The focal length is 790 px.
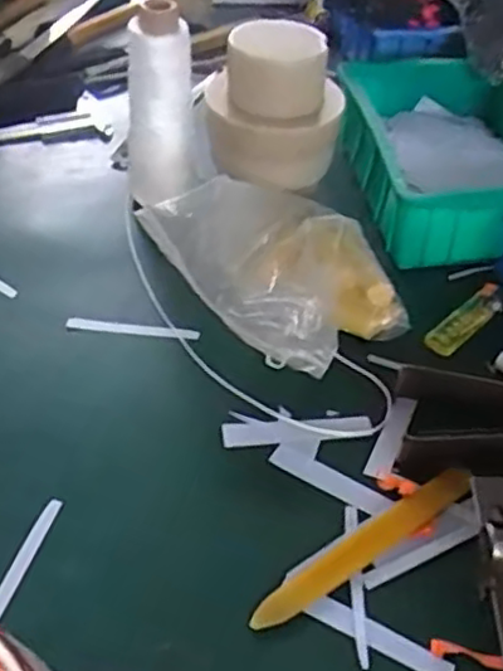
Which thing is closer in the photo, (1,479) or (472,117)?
(1,479)

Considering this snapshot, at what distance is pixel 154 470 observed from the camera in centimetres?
50.4

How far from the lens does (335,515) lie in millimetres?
474

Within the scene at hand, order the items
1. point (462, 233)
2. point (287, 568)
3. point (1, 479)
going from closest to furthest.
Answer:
point (287, 568), point (1, 479), point (462, 233)

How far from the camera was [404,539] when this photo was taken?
45.8cm

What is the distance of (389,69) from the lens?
0.735m

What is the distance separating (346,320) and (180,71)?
23.5 cm

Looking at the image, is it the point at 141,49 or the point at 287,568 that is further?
the point at 141,49

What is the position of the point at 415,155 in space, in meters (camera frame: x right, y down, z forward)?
(0.146, -0.160, 0.698)

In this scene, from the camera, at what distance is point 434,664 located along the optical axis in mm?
409

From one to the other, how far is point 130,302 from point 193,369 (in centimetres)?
9.2

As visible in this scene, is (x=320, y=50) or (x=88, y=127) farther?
(x=88, y=127)

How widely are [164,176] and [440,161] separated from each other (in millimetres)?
244

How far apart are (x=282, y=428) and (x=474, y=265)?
225 millimetres

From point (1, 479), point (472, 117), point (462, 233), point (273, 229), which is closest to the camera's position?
point (1, 479)

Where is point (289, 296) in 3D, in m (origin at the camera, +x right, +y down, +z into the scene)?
(0.026, -0.026, 0.530)

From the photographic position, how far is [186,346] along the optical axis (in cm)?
57.6

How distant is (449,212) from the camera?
1.940ft

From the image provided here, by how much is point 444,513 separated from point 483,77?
43.0cm

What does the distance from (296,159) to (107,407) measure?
0.778 ft

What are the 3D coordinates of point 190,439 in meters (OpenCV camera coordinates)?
(-0.040, 0.068, 0.518)

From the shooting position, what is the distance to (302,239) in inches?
22.52

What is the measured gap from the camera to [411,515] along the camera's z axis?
0.468m
